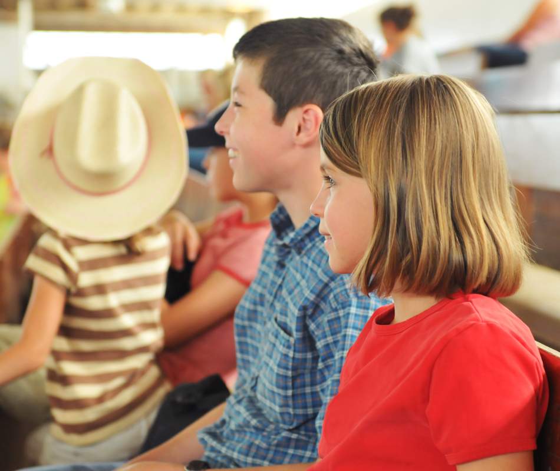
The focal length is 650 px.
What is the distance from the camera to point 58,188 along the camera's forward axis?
1489 mm

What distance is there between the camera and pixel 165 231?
1.78 m

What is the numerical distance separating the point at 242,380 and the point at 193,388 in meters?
0.22

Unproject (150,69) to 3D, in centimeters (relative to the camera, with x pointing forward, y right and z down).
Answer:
(156, -31, -40)

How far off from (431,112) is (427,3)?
225 inches

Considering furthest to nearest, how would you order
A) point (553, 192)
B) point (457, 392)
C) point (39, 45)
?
point (39, 45), point (553, 192), point (457, 392)

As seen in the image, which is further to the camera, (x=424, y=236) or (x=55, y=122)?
(x=55, y=122)

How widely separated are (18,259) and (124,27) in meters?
7.93

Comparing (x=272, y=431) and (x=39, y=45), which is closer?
(x=272, y=431)

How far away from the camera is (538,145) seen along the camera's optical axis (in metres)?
1.73

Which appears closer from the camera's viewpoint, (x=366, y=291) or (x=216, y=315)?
(x=366, y=291)

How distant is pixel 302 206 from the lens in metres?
1.09

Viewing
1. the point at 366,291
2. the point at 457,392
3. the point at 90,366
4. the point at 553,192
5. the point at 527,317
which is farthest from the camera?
the point at 553,192

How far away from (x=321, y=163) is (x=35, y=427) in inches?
65.7

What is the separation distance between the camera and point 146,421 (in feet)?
4.71

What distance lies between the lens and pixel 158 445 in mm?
1197

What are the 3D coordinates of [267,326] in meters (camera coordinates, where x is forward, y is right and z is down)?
(1.08, -0.02, 0.15)

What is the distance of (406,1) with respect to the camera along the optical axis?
21.0 ft

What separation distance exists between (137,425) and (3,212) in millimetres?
2538

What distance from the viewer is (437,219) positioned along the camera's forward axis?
0.66 m

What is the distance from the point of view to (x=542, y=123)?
5.68ft

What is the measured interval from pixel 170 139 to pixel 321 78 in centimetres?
58

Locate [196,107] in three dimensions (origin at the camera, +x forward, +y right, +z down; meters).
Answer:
(10.99, -1.43, -2.18)
